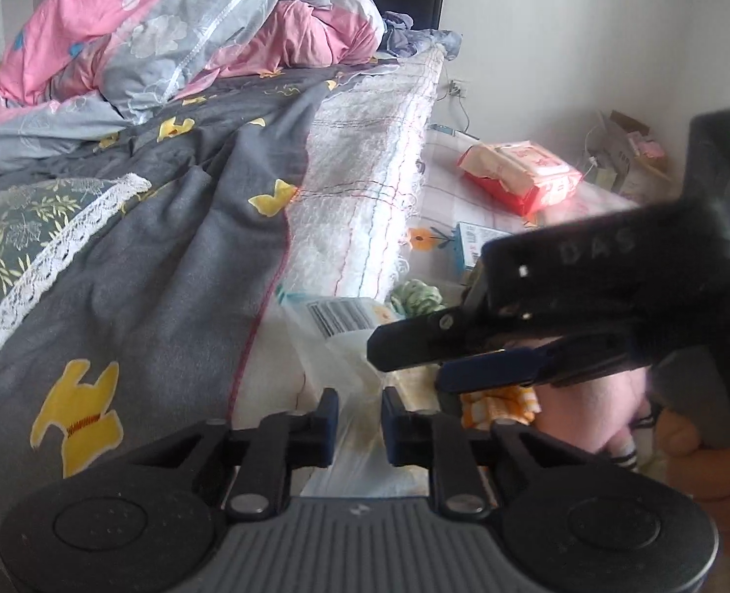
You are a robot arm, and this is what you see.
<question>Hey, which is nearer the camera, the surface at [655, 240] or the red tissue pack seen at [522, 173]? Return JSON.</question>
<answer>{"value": "surface at [655, 240]"}</answer>
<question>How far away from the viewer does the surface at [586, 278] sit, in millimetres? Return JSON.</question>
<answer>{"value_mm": 84}</answer>
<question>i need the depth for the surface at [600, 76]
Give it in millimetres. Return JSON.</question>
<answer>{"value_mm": 1367}</answer>
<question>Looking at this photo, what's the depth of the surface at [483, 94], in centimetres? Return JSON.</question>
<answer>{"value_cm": 164.2}</answer>
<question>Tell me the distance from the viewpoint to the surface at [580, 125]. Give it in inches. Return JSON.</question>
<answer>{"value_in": 62.4}</answer>
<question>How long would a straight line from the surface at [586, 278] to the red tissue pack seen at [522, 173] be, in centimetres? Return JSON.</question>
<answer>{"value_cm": 38.5}</answer>
